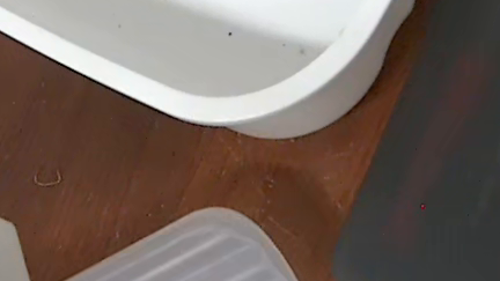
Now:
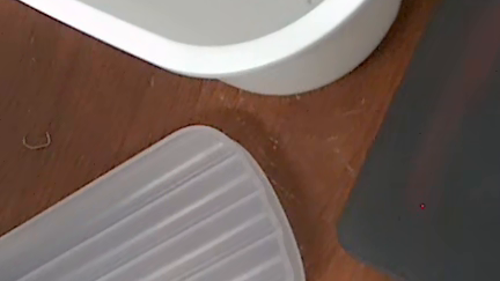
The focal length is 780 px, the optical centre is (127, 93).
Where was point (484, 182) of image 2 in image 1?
[460, 219]
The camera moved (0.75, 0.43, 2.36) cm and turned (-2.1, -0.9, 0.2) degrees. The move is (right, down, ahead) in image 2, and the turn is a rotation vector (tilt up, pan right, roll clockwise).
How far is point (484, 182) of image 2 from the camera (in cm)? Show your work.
In image 1: (460, 219)
Lens distortion: small, but non-square pixels can throw off triangulation
Depth ≈ 21.6 cm
